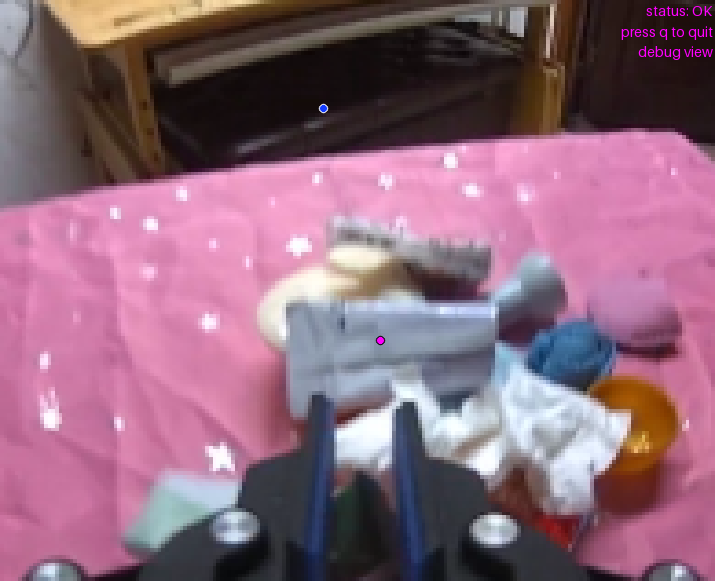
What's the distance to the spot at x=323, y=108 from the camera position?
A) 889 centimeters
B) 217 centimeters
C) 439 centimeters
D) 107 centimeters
D)
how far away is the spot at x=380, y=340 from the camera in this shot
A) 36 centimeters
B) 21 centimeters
B)
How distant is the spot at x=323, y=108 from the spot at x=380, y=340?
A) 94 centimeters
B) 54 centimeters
A)
